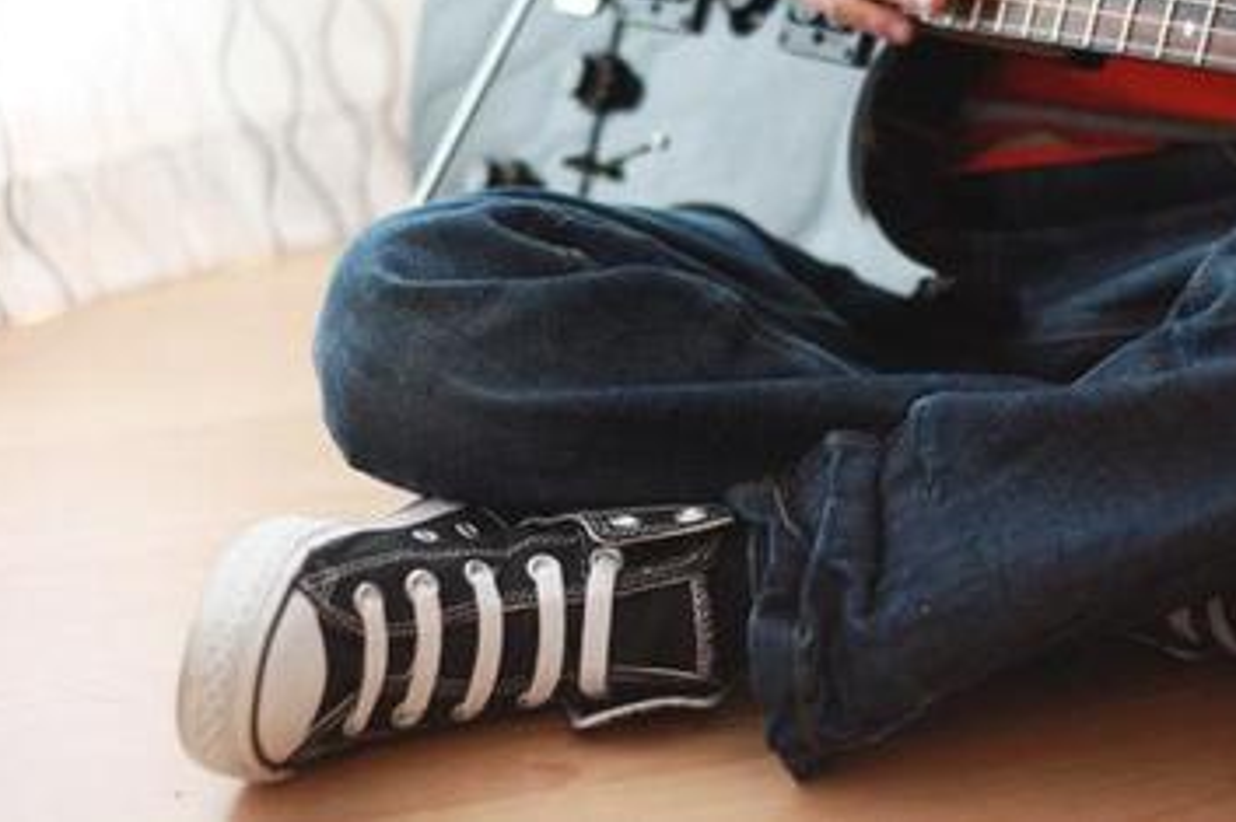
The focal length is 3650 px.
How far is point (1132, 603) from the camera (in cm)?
134.4
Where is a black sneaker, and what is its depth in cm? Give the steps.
Position in the image: (453, 627)
Opposite edges: (187, 662), (740, 585)
Apparent size = √((740 - 187)² + (662 - 585)²) = 558 px
Real size ≈ 21.4 cm
Depth = focal length × real size / apparent size = 3650 × 21.4 / 558 = 140.0 cm
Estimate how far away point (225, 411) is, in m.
1.786
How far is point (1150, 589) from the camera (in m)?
1.341
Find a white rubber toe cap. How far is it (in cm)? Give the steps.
Position in the image: (292, 683)
Opposite edges: (278, 764), (302, 596)
Apparent size = √((302 - 278)² + (764 - 596)²) = 170 px
Real size ≈ 6.4 cm
Depth = focal length × real size / apparent size = 3650 × 6.4 / 170 = 137.4 cm
